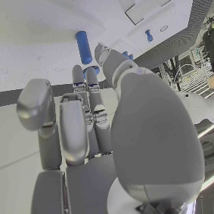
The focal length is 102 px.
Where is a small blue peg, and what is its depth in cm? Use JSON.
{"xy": [83, 47], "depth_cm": 13.0}
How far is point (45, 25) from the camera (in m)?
0.099
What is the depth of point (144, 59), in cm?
42.6
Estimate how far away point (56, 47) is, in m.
0.142
